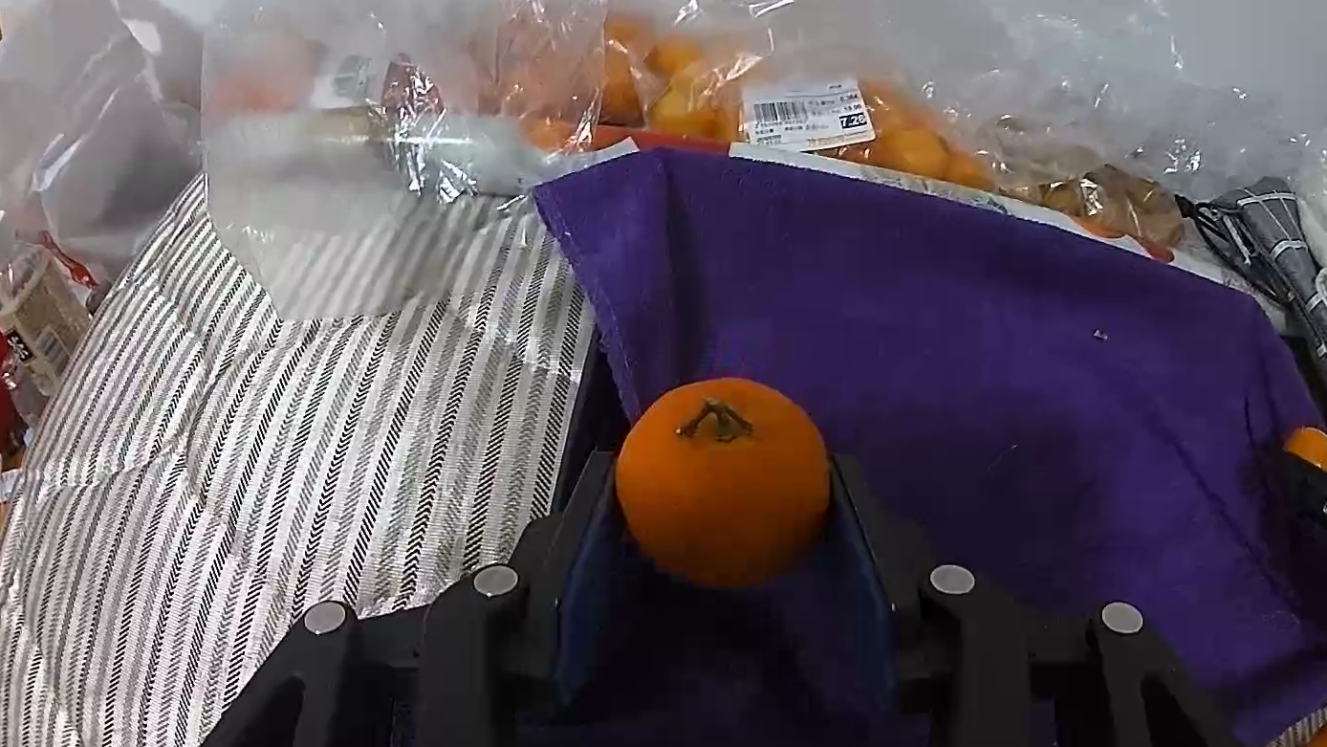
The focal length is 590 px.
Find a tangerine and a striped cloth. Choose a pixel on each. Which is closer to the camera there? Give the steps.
Tangerine: at (723, 483), depth ~ 9.8 cm
Striped cloth: at (254, 421), depth ~ 14.1 cm
Depths: 9.8 < 14.1
Answer: tangerine
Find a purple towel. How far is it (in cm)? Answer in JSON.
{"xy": [971, 344], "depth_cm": 20.5}
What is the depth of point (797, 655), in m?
0.12
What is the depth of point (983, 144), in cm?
26.3
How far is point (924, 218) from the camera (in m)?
0.21
